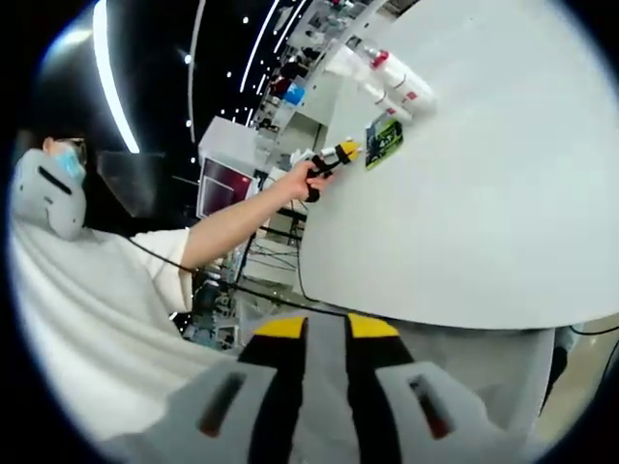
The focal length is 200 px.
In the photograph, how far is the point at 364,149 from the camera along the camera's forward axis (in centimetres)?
46.1

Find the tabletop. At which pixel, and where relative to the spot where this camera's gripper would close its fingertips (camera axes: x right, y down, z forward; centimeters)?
[483,193], offset (17.0, -9.2, 4.9)

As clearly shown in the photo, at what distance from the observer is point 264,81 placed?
4.278 m

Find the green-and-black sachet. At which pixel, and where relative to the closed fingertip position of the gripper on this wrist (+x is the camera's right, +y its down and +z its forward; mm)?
(383, 142), offset (114, -232, 261)

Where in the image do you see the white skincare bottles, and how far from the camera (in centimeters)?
(392, 81), 25.2 centimeters

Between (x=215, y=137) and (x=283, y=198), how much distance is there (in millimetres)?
4760

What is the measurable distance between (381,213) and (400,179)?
68 millimetres

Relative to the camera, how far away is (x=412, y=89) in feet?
0.826

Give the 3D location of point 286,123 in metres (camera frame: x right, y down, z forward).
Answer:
(-0.651, -1.821, 3.212)

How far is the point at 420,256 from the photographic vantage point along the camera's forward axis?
0.789ft

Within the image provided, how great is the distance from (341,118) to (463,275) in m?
0.694

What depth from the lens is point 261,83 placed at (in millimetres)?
4275

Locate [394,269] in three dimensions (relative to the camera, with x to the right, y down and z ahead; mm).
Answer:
(101, 62, 276)

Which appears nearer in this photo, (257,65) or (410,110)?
(410,110)

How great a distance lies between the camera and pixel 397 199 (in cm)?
31.2

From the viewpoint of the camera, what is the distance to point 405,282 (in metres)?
0.248

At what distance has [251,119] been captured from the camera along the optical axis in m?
4.652

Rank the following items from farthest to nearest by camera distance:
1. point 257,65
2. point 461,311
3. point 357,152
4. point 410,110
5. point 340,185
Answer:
point 257,65
point 340,185
point 357,152
point 410,110
point 461,311

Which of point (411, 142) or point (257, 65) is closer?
point (411, 142)

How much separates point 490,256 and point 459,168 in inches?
4.81
